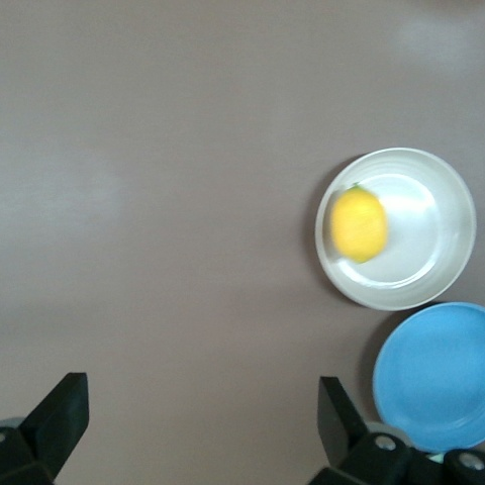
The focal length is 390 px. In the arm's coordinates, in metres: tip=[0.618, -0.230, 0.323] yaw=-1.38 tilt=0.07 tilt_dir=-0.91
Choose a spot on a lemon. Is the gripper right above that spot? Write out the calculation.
Lemon: at (359, 217)
Where the gripper would land: (205, 281)
Offset right in the picture ≈ 0.171 m
Offset up in the picture ≈ 0.076 m
Picture right, in the arm's axes = (cos(yaw), sin(yaw)) = (cos(-1.38), sin(-1.38)) = (0.190, -0.982)
Picture up, in the arm's axes = (-sin(yaw), cos(yaw)) = (0.982, 0.190)
Move = offset right × picture right + offset up × picture up = 0.171 × (0.190, -0.982) + 0.076 × (0.982, 0.190) = (0.107, -0.153) m
New position = tip + move = (0.618, -0.230) + (0.107, -0.153) = (0.725, -0.383) m
Distance to move = √(0.107² + (-0.153)²) = 0.187 m
Lined up (within 0.02 m)? 0.187 ≥ 0.02, so no
